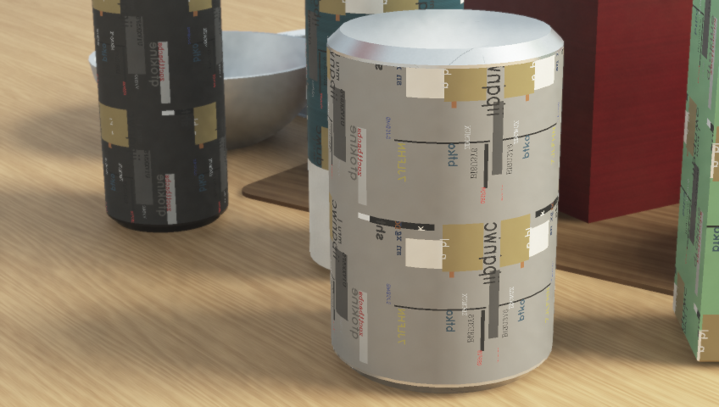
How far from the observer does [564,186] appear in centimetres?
59.7

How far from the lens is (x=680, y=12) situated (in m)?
0.58

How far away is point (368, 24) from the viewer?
0.44 metres

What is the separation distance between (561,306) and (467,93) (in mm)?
130

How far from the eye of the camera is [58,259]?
0.56 meters

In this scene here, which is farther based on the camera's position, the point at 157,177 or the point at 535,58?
the point at 157,177

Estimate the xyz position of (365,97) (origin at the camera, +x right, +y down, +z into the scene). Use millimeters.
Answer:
(2, -31, 413)

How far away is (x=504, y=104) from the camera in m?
0.41

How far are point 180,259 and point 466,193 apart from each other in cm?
17.8

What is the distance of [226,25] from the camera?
103.6 centimetres

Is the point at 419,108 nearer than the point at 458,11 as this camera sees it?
Yes

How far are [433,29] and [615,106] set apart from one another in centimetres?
16.9

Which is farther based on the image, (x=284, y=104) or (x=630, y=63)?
(x=284, y=104)

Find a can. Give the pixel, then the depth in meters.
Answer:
(443,196), 0.413 meters

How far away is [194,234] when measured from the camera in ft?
1.92

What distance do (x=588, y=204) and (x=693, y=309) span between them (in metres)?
0.13

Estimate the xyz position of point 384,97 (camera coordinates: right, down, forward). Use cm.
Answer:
(0.7, -3.1, 40.9)

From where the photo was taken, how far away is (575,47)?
57.5cm
